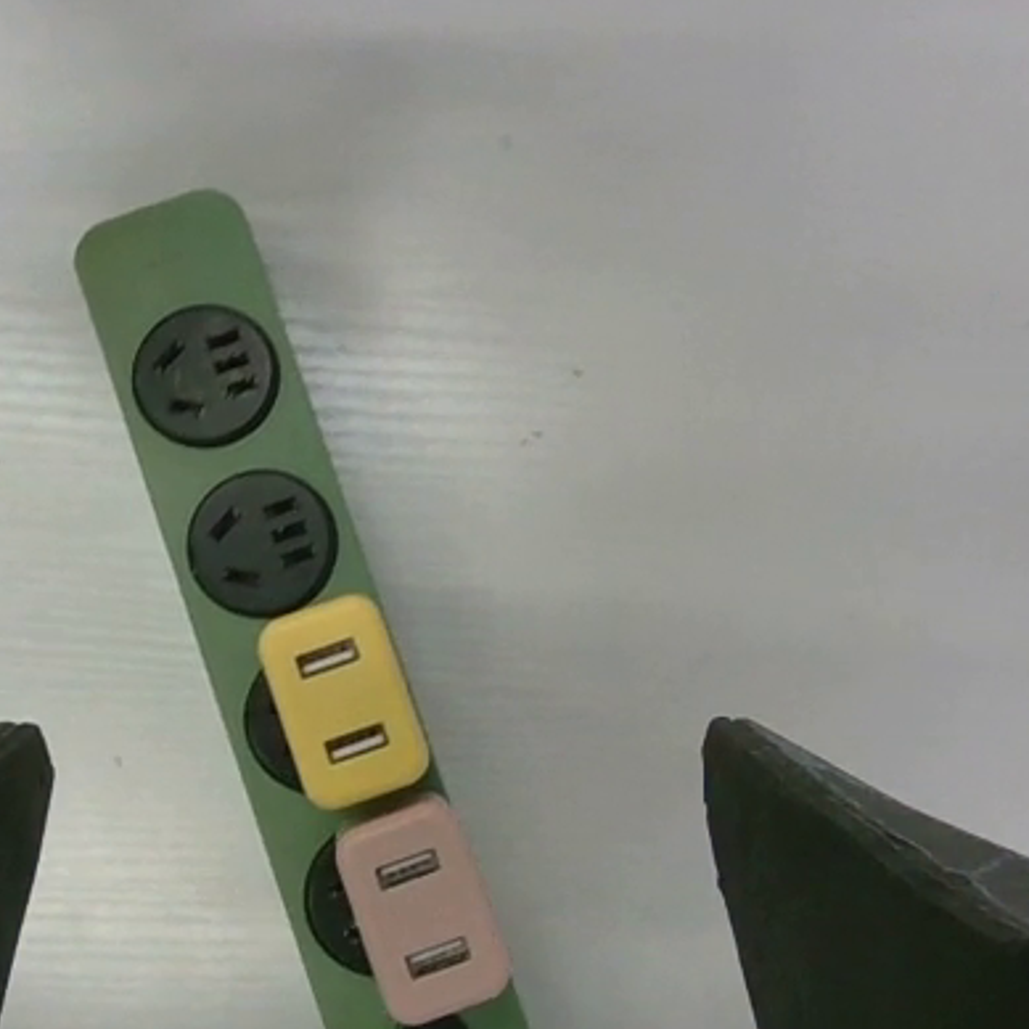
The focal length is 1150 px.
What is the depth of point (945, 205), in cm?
31.8
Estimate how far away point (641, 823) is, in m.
0.300
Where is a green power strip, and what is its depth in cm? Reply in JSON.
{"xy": [265, 548], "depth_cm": 27.7}
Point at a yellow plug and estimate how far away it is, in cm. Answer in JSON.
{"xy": [334, 681], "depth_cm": 22.8}
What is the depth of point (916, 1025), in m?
0.090
